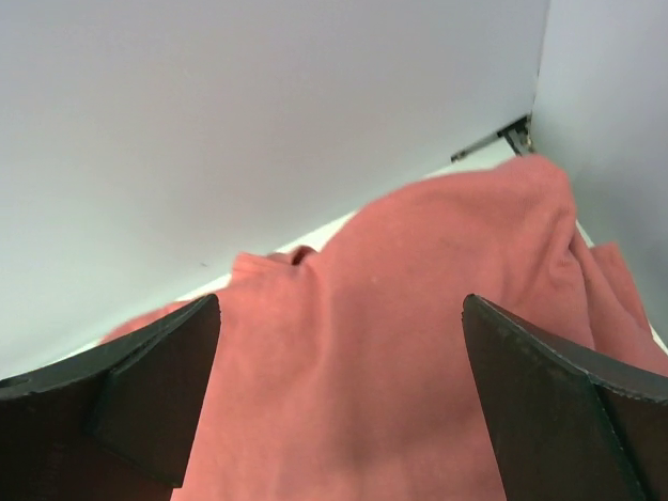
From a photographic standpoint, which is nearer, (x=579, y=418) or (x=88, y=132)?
(x=579, y=418)

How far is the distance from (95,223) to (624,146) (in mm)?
299

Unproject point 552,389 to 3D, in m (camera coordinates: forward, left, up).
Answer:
(0.085, -0.045, -0.029)

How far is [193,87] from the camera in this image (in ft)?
0.645

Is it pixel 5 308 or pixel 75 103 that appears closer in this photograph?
pixel 75 103

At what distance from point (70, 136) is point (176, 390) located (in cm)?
14.6

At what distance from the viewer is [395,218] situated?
192 mm

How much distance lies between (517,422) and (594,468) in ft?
0.104

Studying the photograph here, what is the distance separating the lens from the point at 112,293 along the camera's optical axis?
321 millimetres

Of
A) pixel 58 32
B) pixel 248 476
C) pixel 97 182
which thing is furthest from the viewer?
pixel 97 182

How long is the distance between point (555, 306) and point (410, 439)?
0.076 meters

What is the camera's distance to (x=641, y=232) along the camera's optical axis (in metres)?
0.233

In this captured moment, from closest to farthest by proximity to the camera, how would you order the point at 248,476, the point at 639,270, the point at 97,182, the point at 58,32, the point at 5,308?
the point at 58,32
the point at 248,476
the point at 97,182
the point at 639,270
the point at 5,308

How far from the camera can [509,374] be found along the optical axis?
10.7 cm

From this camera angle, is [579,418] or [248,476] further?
[248,476]

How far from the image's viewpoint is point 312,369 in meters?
0.178

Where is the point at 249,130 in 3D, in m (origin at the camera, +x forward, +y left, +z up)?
(0.232, 0.046, 0.065)

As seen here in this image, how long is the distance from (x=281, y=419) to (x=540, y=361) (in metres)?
0.119

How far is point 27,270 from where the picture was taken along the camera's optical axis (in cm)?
26.4

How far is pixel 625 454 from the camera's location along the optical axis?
0.062 m

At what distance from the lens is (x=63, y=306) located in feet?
1.022

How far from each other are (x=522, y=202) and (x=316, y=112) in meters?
0.122

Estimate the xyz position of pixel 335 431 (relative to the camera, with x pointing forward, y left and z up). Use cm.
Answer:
(16.4, 0.0, -7.1)
